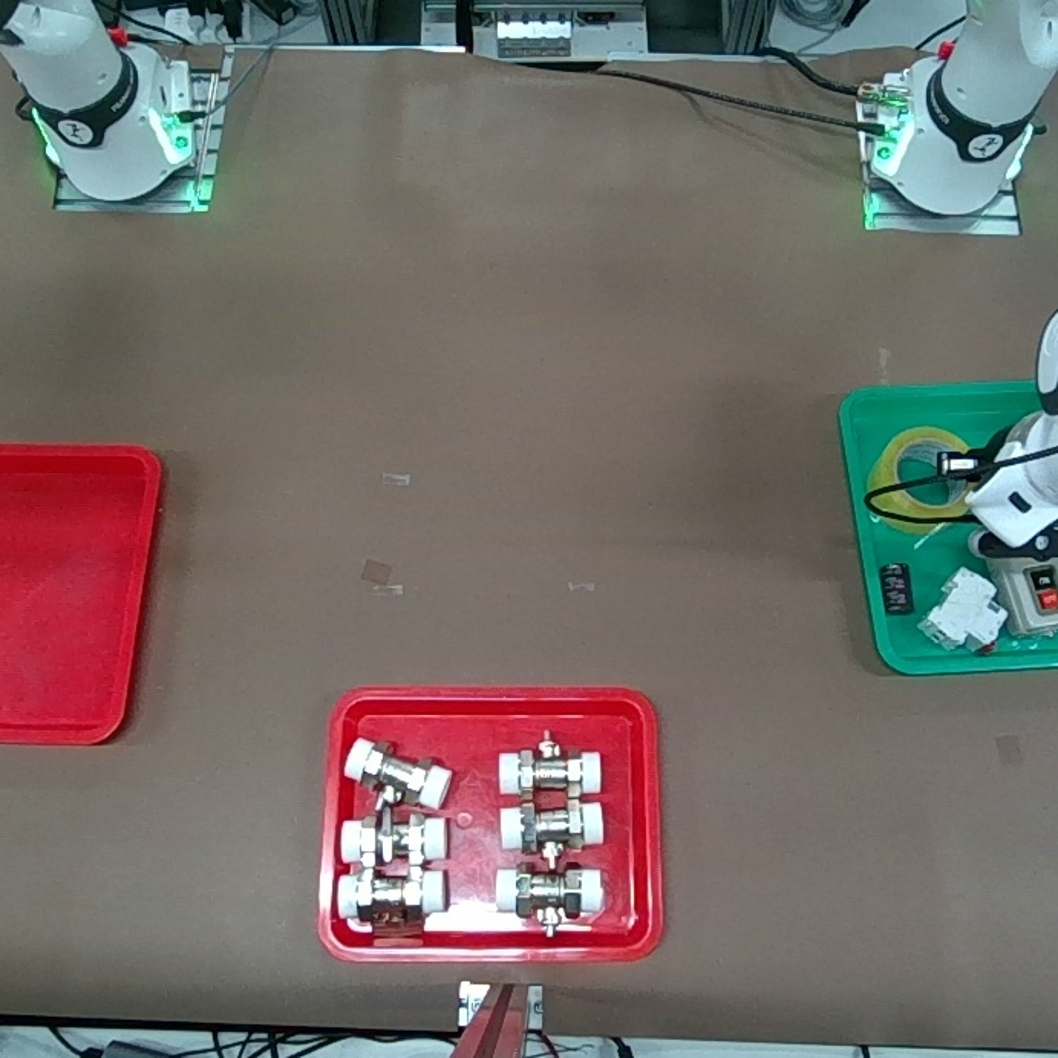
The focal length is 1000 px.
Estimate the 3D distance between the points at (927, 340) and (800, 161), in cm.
29.5
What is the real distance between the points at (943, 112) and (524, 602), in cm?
73.8
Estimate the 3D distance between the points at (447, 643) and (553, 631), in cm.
11.6
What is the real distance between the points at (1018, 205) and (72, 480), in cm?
120.1
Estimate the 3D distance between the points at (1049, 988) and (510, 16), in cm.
207.9
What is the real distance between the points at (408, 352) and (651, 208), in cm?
36.1
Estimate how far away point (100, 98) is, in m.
1.151
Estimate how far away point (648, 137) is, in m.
1.282
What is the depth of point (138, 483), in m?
1.124
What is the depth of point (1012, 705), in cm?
106.1
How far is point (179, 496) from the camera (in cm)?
114.2
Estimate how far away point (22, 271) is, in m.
1.240
